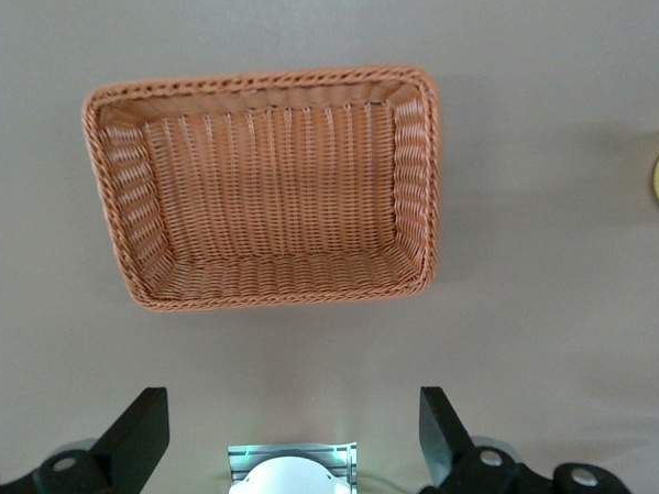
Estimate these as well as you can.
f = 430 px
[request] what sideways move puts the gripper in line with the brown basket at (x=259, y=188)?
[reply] Should be 6.3 centimetres to the left.
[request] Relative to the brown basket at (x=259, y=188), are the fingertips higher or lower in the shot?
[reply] In the shot, the fingertips appear lower than the brown basket at (x=259, y=188).
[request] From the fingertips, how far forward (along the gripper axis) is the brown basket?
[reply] Close to 33.5 centimetres.
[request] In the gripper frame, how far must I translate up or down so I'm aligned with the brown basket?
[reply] 8.6 centimetres up relative to the gripper axis.
